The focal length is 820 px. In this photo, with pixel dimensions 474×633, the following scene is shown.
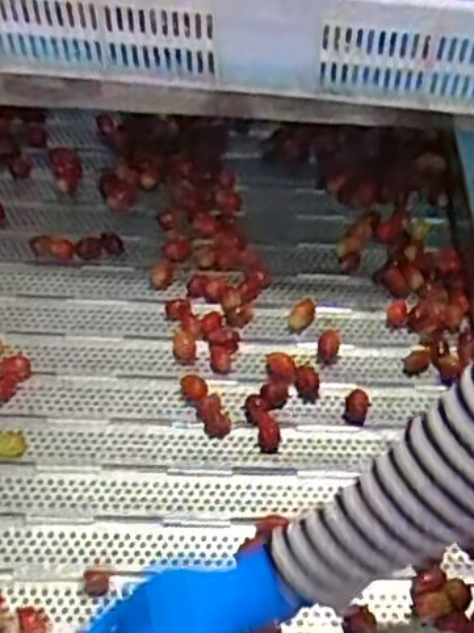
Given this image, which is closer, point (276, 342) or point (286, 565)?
point (286, 565)

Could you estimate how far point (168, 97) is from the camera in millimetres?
850

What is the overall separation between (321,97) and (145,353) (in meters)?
0.301

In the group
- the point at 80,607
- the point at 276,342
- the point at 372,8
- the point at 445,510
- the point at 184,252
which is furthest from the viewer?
the point at 184,252

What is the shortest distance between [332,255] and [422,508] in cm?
46.7

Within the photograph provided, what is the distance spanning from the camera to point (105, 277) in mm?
904

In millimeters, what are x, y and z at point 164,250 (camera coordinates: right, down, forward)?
(-77, -68, 922)

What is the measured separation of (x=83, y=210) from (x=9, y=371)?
25.2 centimetres

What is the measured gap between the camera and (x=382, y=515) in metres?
0.506

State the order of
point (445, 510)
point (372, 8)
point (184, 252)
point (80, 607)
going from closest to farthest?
point (445, 510), point (80, 607), point (372, 8), point (184, 252)

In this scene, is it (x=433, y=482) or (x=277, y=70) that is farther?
(x=277, y=70)

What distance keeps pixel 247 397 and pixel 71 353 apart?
18.2 cm

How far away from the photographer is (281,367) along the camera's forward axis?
0.805 m

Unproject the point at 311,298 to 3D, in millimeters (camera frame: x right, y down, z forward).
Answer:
(78, -16, 857)

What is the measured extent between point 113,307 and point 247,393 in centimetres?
18.3

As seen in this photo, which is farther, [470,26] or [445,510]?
[470,26]

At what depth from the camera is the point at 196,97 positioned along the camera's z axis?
2.788ft

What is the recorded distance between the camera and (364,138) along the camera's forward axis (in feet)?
3.532

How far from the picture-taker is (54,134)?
111.5 centimetres

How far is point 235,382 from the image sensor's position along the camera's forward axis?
0.788 meters

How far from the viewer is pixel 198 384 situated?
78.5 centimetres

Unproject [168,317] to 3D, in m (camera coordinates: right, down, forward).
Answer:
(-0.068, 0.004, 0.857)

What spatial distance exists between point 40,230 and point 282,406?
35.8cm
